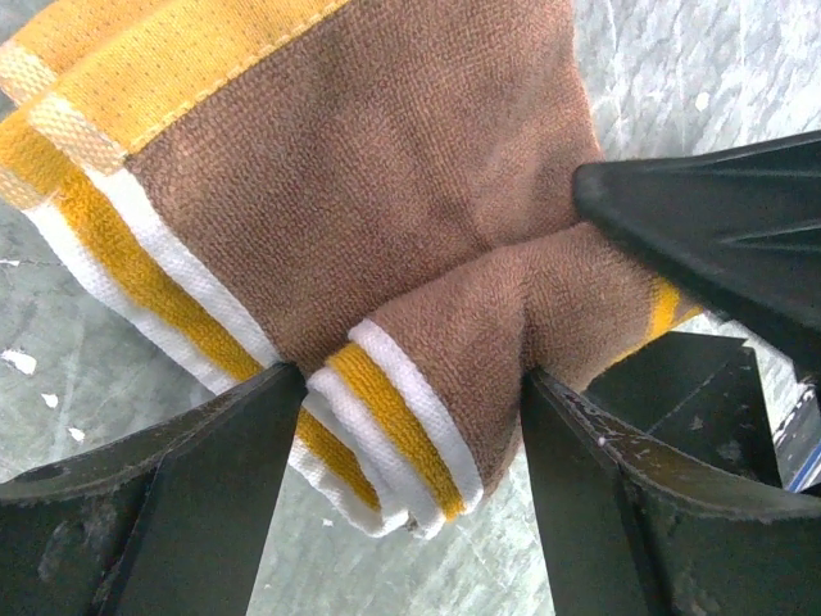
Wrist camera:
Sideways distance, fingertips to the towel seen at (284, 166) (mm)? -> It comes to 24 mm to the left.
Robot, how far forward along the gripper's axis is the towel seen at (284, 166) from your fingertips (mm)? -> That'd be 17 mm.
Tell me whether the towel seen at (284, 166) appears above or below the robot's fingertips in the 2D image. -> The towel seen at (284, 166) appears above the robot's fingertips in the 2D image.
